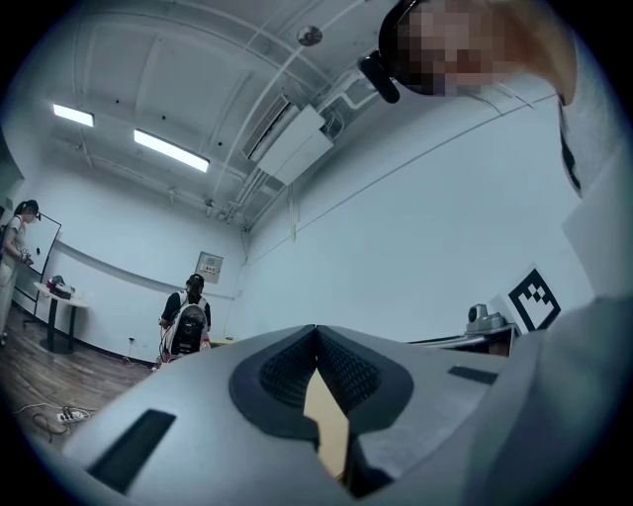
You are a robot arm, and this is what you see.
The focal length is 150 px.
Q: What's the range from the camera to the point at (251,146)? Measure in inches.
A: about 59.8in
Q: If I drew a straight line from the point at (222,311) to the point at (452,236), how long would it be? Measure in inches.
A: about 134.2in
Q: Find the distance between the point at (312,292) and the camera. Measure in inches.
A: about 53.2in
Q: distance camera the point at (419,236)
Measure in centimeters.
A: about 81.9cm
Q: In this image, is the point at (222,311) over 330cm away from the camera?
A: no
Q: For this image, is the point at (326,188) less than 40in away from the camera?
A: no
